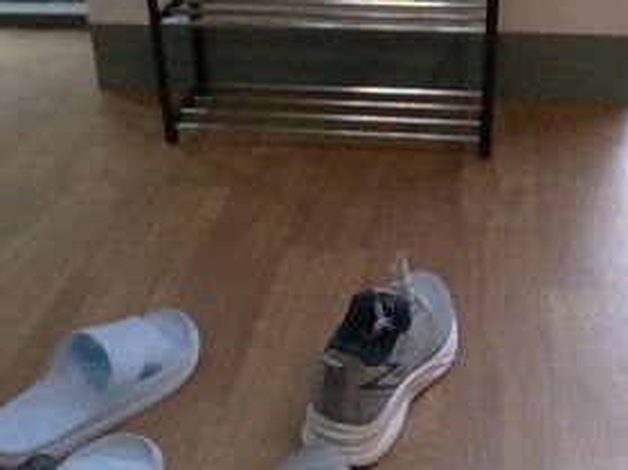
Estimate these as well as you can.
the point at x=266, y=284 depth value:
1.086 metres
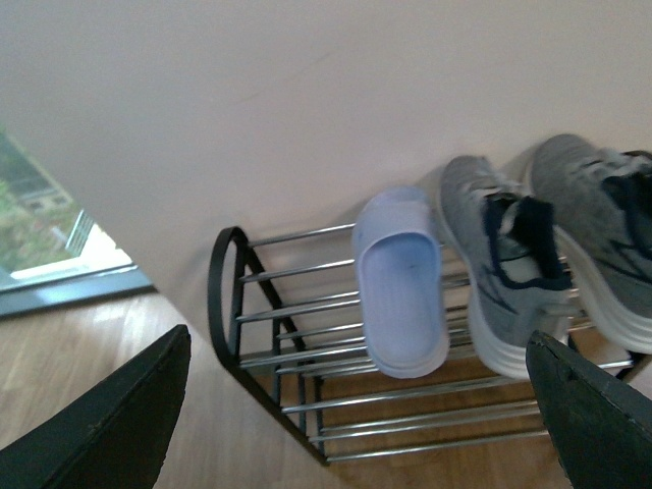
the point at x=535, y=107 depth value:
0.452 metres
